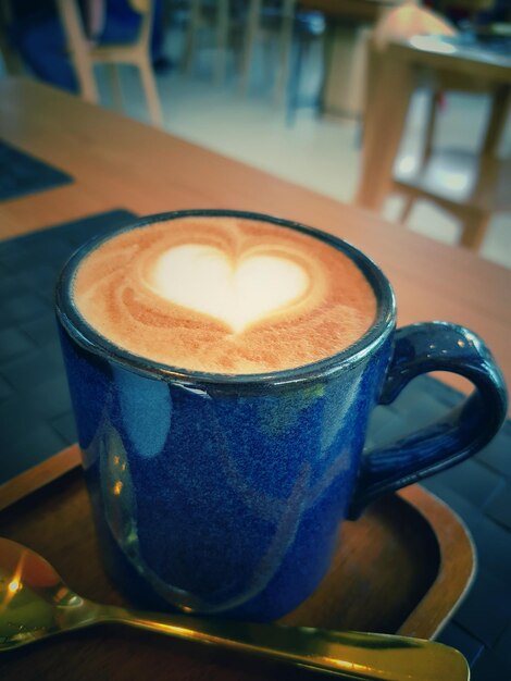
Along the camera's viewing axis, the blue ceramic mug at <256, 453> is 19.9 cm out.
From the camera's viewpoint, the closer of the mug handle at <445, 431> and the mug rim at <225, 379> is the mug rim.
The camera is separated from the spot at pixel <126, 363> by 19.3 cm.
